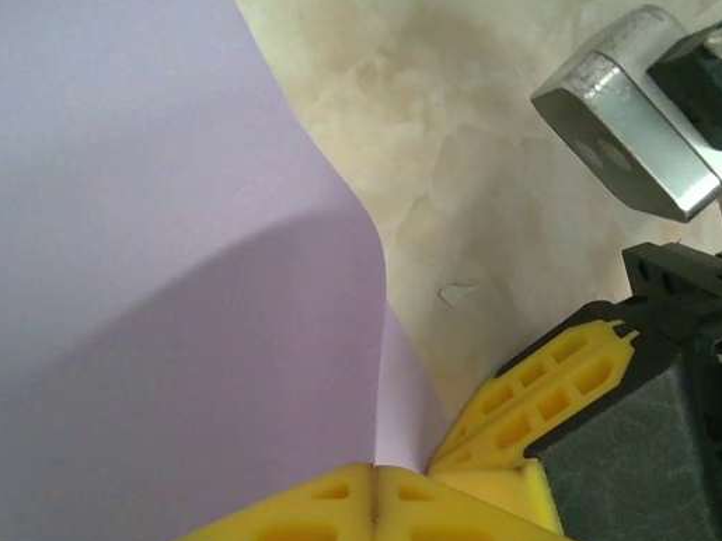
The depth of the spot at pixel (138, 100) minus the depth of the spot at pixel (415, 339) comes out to -3 centimetres.
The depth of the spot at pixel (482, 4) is 19 centimetres.
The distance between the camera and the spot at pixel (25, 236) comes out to 10 centimetres.
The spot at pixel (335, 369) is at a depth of 14 centimetres.
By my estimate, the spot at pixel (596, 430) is 11 centimetres from the camera.
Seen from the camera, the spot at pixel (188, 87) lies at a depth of 13 centimetres.
